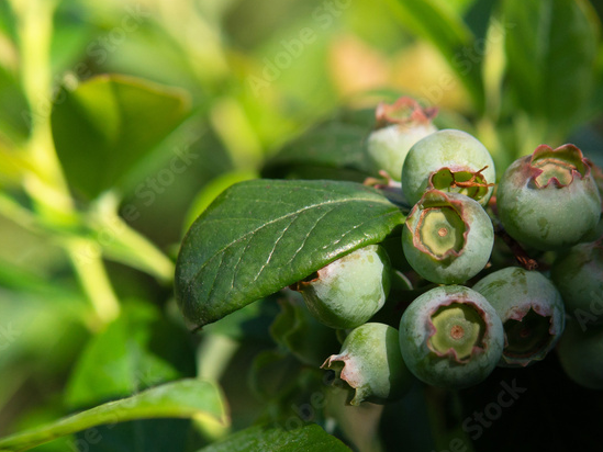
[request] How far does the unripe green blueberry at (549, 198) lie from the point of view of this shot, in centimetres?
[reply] 11.6 cm.
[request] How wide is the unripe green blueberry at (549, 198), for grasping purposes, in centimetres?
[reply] 1.1 cm.
